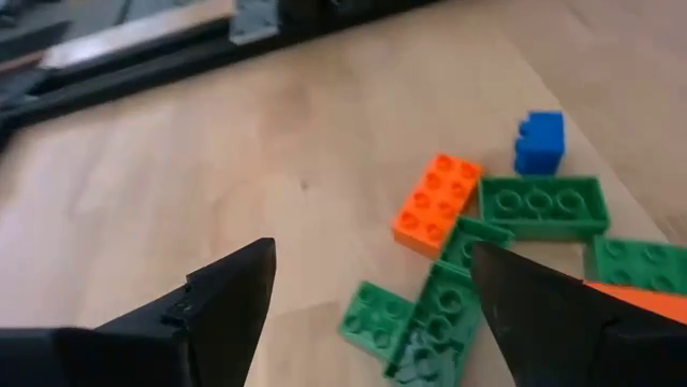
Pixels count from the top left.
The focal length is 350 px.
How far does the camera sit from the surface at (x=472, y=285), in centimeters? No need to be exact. 18 cm
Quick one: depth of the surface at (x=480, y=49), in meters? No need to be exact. 0.30 m
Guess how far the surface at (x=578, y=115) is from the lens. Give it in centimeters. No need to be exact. 24 cm
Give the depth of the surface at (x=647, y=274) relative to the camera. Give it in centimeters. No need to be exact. 17 cm
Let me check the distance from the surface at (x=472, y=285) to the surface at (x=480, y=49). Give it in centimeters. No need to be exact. 22 cm
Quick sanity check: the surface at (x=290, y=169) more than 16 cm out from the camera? yes
